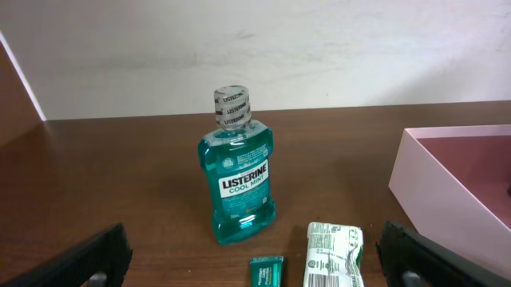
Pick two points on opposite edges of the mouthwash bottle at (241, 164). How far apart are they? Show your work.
Real size: about 6.8 cm
Opposite edges: (201, 166), (268, 163)
Size in pixels = sqrt((268 - 201)^2 + (166 - 163)^2) = 67 px
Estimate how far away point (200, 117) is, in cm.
60.8
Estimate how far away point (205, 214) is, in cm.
33.9
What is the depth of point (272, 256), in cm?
28.0
